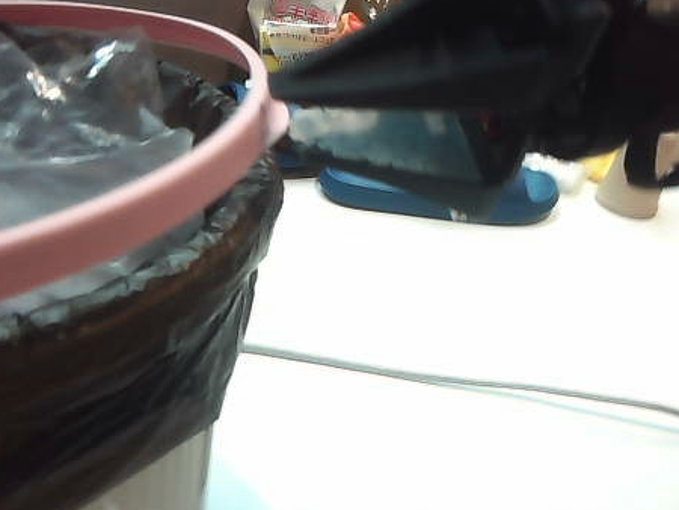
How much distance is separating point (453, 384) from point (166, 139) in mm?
390

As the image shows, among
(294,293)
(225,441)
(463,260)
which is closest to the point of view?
(225,441)

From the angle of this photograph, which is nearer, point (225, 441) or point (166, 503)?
point (166, 503)

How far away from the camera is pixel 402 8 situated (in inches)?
8.46

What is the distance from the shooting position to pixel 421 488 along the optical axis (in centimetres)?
45.9

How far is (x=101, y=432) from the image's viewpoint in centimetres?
19.3

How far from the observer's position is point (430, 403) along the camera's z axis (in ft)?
1.732

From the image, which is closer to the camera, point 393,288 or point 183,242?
point 183,242

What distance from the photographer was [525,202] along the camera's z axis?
0.776 metres

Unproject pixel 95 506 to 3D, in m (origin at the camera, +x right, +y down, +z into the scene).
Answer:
(-0.075, 0.078, 0.209)

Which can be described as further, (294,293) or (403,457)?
(294,293)

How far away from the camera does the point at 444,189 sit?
0.815 feet

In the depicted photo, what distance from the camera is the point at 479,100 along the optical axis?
208mm

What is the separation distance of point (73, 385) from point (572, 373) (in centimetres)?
48.5

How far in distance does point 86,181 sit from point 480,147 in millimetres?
136

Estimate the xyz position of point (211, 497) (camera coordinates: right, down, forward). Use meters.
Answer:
(-0.082, 0.156, 0.436)

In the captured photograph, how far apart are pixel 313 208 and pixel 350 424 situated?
12.61 inches

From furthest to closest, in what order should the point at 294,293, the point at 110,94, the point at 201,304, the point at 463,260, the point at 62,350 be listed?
the point at 463,260, the point at 294,293, the point at 110,94, the point at 201,304, the point at 62,350

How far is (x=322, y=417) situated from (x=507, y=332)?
0.665 feet

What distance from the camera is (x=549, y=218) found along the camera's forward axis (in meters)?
0.805

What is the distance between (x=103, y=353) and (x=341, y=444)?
1.094ft

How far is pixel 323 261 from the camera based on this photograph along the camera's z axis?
67.5 cm

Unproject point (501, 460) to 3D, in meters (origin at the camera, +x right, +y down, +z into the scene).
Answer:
(0.116, 0.148, 0.487)
